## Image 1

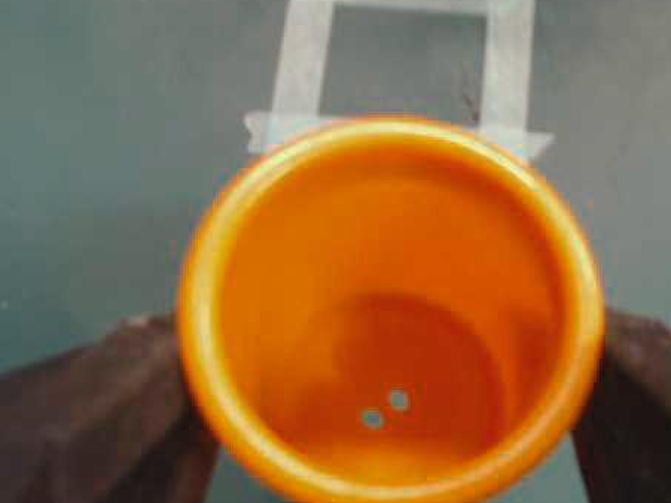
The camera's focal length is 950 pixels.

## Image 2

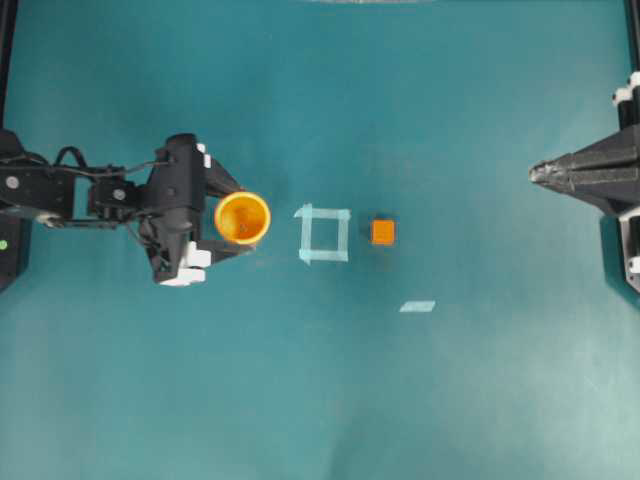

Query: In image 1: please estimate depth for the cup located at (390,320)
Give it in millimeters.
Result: 163mm
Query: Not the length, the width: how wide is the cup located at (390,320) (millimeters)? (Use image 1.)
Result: 57mm
